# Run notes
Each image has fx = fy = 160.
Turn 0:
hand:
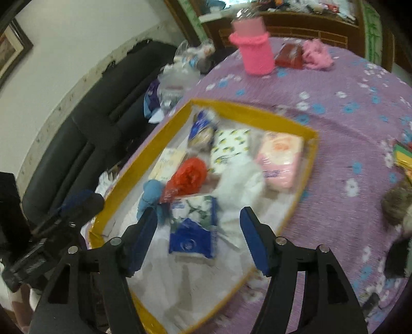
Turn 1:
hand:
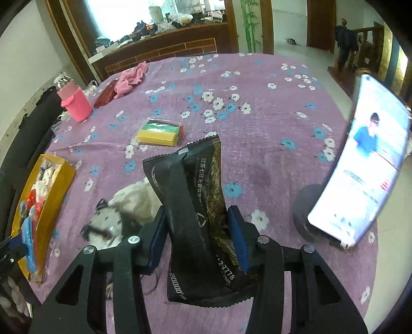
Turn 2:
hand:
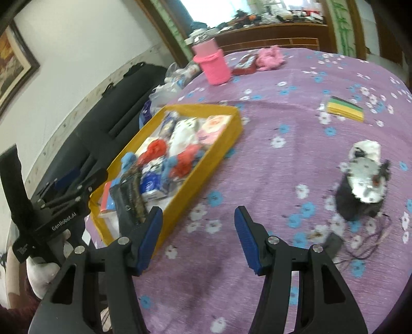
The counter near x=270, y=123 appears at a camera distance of 24.9 cm.
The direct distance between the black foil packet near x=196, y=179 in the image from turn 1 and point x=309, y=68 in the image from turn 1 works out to 54.6 cm.
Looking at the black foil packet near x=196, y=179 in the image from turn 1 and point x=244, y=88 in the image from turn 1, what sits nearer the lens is the black foil packet near x=196, y=179 in the image from turn 1.
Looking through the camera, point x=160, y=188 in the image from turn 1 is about 10.7 cm away.
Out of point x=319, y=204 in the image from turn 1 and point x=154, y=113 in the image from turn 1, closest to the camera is point x=319, y=204 in the image from turn 1.
